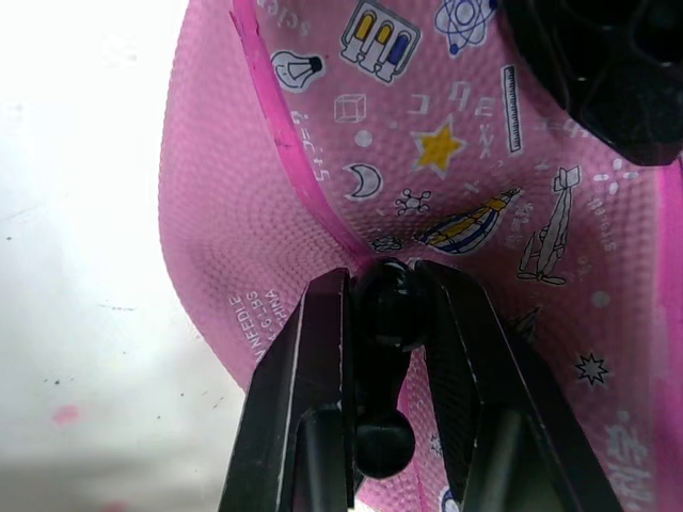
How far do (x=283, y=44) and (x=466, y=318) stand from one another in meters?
0.057

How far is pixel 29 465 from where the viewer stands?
11.5cm

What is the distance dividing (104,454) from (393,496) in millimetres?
86

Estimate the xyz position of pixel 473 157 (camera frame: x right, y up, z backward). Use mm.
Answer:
(25, 19, -82)

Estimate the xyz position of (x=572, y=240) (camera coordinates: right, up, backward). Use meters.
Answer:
(0.043, 0.002, -0.079)

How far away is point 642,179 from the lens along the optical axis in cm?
7.0

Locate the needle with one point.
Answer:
(386, 309)

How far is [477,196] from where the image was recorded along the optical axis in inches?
3.48

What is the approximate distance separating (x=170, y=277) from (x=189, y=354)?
0.080ft

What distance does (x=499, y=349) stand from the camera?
6.7cm

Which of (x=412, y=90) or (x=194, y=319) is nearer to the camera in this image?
(x=412, y=90)

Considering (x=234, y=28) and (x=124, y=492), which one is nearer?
(x=234, y=28)

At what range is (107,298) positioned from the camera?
120 millimetres

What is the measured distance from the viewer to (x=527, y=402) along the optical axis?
0.195 ft

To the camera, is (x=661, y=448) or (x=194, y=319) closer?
(x=661, y=448)

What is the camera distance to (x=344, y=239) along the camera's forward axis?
0.095 metres

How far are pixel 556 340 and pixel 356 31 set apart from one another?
6.7 centimetres

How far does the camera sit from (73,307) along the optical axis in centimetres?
11.8
